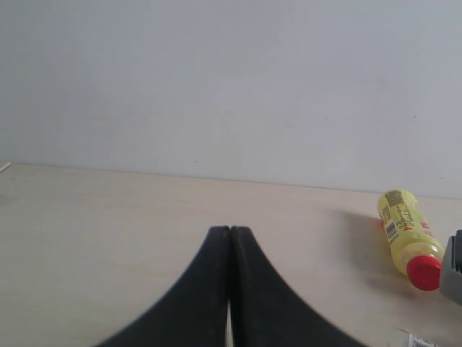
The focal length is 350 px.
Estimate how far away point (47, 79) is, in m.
0.62
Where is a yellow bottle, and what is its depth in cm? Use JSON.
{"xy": [403, 231], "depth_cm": 48.7}
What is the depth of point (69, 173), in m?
0.68
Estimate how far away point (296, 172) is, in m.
0.71
